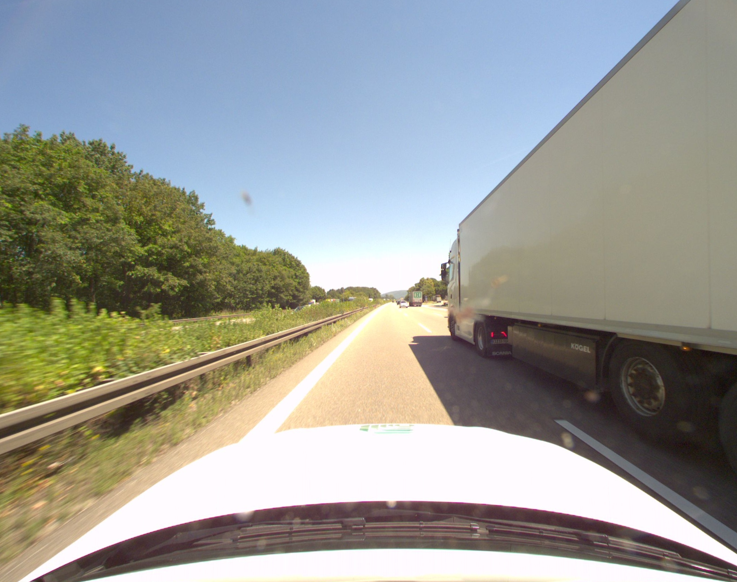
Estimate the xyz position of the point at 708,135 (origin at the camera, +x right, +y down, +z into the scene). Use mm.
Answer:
(2635, -1188, 2508)

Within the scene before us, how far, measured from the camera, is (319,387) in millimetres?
5984

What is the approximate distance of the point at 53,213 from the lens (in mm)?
30352

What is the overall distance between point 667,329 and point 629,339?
149 centimetres

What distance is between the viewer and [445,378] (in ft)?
21.0

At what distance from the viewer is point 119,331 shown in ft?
14.7

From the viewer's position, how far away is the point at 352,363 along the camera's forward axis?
825cm

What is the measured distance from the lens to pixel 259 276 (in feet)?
223

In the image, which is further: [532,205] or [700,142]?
[532,205]

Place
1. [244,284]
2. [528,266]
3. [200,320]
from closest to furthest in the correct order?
[528,266] < [200,320] < [244,284]

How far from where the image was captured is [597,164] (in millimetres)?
3895

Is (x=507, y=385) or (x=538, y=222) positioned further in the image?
(x=507, y=385)

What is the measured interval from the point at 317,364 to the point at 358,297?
1837 inches

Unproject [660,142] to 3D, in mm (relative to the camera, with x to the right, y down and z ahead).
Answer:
(2658, -1322, 2957)

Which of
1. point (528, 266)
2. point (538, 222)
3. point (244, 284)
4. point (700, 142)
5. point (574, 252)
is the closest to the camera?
point (700, 142)

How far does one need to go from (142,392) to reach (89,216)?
37429mm

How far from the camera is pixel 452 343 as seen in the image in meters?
11.5

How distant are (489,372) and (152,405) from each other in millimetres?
5870

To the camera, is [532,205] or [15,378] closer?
[15,378]

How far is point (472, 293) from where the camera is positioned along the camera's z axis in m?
9.42

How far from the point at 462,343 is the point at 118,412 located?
9490 millimetres

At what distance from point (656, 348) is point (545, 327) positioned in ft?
8.69

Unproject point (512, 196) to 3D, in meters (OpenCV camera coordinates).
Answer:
(2.83, -1.82, 6.49)
